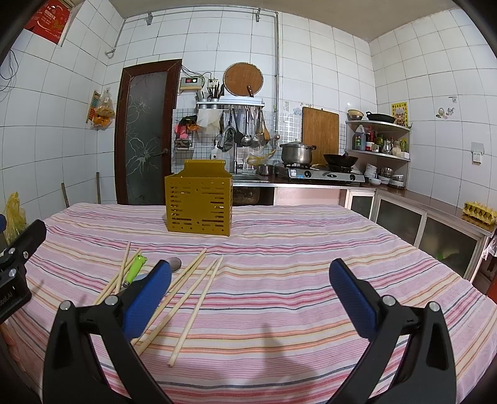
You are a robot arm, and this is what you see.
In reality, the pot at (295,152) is 6.4 inches wide.
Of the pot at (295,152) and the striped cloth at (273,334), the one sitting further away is the pot.
